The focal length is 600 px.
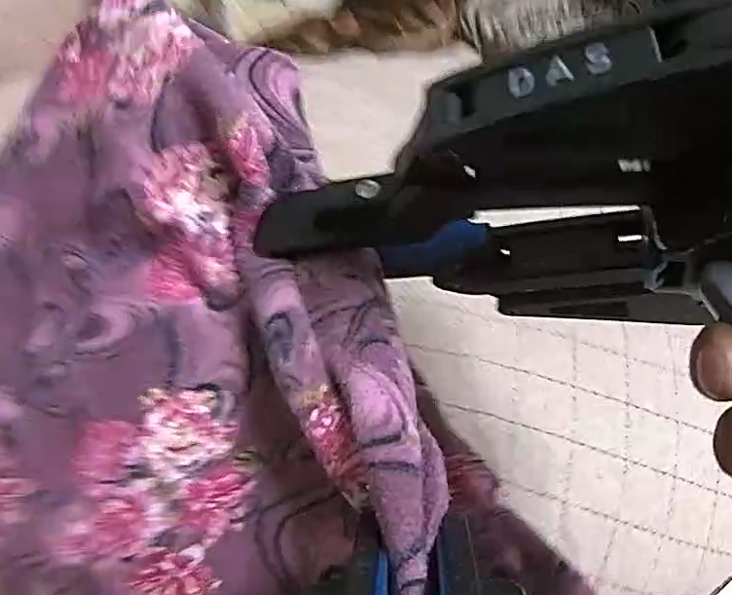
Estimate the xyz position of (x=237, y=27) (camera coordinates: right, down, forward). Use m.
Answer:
(-0.117, -0.245, 0.494)

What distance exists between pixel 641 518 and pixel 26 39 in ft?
2.248

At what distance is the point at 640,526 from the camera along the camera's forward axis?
0.275m

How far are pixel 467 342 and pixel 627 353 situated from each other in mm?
104

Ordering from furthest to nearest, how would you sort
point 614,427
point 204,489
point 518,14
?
1. point 518,14
2. point 614,427
3. point 204,489

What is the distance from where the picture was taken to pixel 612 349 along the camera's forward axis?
0.346m

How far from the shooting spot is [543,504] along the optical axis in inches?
10.94

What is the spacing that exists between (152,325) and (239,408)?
0.038 meters

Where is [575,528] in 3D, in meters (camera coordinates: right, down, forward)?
(0.106, 0.115, 0.273)

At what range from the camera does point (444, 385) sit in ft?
1.043

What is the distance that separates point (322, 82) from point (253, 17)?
9.0 cm

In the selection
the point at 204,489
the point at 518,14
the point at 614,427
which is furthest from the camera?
the point at 518,14

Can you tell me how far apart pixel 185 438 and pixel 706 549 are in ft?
0.919

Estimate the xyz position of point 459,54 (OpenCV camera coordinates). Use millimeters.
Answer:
(95, -263, 598)

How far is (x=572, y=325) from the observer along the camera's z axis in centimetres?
35.5

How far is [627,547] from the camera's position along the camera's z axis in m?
0.268

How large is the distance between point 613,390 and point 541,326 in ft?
0.192

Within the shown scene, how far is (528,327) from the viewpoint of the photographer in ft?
1.153

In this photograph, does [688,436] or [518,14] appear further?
[518,14]

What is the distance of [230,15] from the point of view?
48.5cm

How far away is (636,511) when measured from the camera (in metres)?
0.279

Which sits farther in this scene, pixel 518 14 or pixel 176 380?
pixel 518 14

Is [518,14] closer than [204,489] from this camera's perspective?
No
